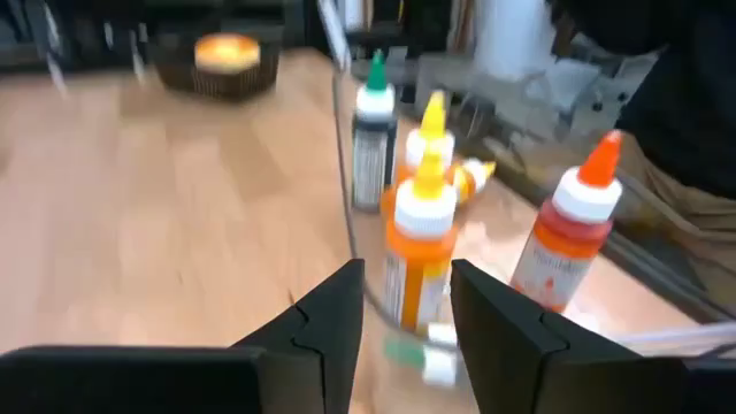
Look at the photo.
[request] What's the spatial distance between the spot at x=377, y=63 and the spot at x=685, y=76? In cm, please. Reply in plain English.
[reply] Close to 62.8 cm.
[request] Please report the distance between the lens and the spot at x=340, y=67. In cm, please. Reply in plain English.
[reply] It's about 65.4 cm away.
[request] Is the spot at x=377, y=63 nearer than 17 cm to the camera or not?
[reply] Nope.
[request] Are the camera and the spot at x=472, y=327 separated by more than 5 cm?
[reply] Yep.
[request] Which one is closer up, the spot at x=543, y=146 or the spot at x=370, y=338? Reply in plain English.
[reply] The closer one is the spot at x=370, y=338.
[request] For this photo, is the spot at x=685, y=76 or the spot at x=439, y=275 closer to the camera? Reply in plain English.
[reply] The spot at x=439, y=275 is the nearer one.
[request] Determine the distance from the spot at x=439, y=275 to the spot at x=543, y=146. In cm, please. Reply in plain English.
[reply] Close to 23.9 cm.
